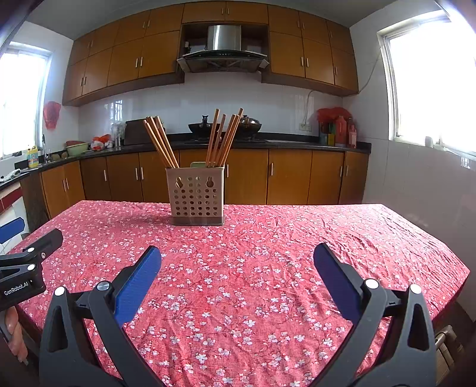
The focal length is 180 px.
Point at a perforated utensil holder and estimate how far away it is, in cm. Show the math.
Position in the image: (195, 190)
Edge pixels: (169, 196), (223, 196)
Apparent size = 223 - 169 = 54 px
True size ≈ 12.5 cm
Depth = focal length * true size / apparent size = 180 * 12.5 / 54 = 41.7 cm
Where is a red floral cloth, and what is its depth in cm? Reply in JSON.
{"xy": [238, 307], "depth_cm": 21.2}
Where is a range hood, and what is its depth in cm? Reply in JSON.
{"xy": [222, 54], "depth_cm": 131.3}
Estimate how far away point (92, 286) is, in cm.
19.8
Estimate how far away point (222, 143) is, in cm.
36.0
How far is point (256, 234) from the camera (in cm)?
40.2
